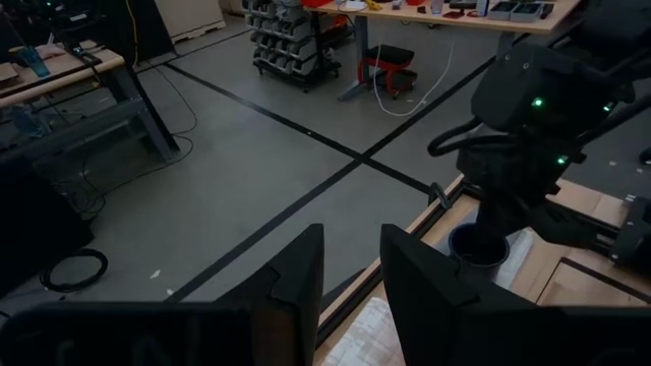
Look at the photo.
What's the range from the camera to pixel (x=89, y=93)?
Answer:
3.03 m.
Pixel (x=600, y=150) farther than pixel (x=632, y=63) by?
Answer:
1.93 m.
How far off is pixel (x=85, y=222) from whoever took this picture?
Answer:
2.27 m.
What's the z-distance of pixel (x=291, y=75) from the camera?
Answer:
3.54 m.
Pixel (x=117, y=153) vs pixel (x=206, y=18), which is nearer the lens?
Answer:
Pixel (x=117, y=153).
